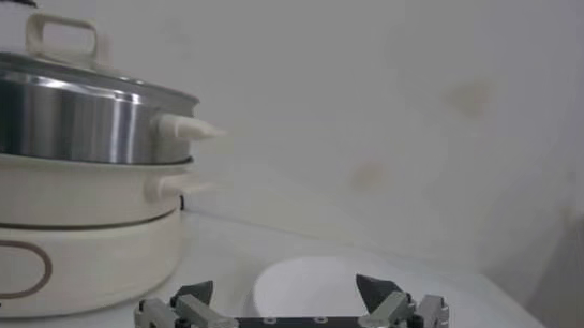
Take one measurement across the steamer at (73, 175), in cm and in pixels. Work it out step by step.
Real span ~ 21.7 cm
Opposite edges: (73, 66), (73, 313)
Span in the image = 313 - 66 = 247 px
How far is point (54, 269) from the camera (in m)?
0.30
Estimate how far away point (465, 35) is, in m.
0.63
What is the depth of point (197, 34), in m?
0.71
